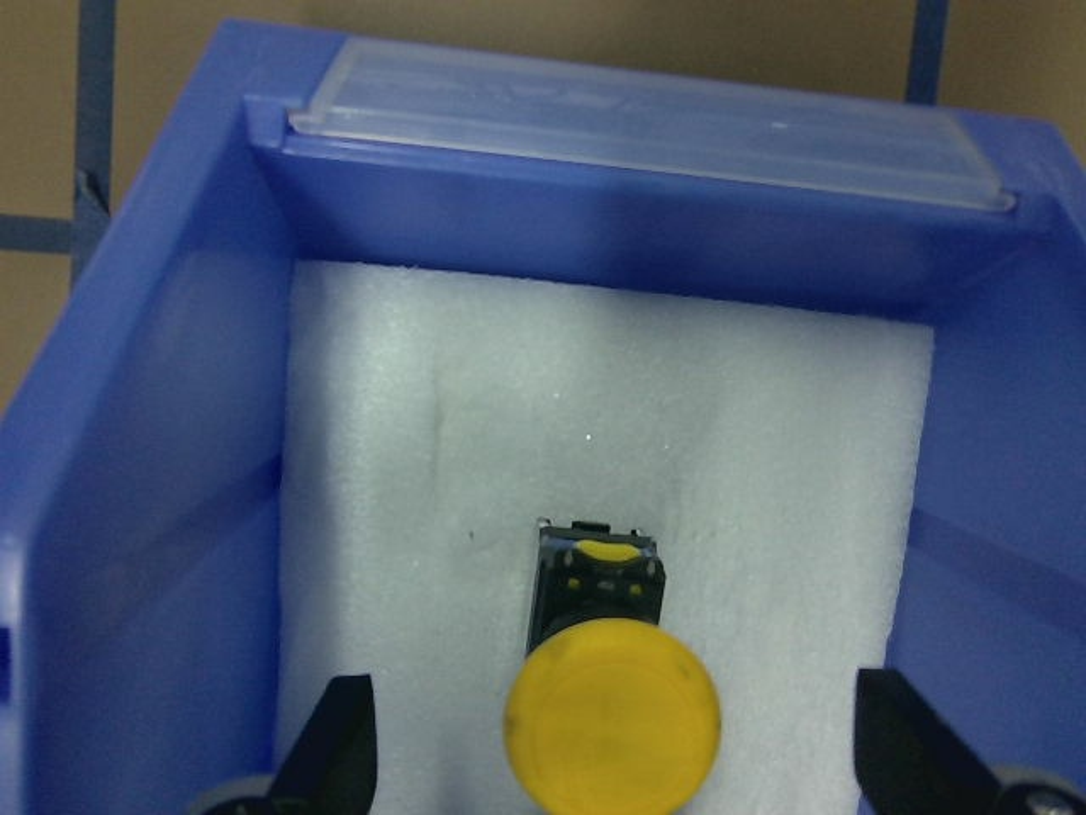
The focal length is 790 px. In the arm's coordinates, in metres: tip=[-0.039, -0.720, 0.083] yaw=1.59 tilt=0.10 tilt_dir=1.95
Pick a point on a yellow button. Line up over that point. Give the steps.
Yellow button: at (613, 708)
Where the gripper would land: (608, 692)
Offset right in the image ~ -0.003 m
Offset up in the image ~ 0.008 m (measured parallel to the ground, though from here the point appears below the landing spot)
Image right, in the arm's axes = (cos(yaw), sin(yaw)) = (cos(1.59), sin(1.59)) = (-0.019, 1.000)
Image up, in the arm's axes = (-sin(yaw), cos(yaw)) = (-1.000, -0.019)
Move = offset right * image right + offset up * image up = -0.003 * (-0.019, 1.000) + 0.008 * (-1.000, -0.019) = (-0.008, -0.003) m
New position = tip + move = (-0.039, -0.720) + (-0.008, -0.003) = (-0.047, -0.723) m
Distance to move = sqrt((-0.008)**2 + (-0.003)**2) = 0.009 m
Lined up already (within 0.02 m)? 0.009 < 0.02, so yes
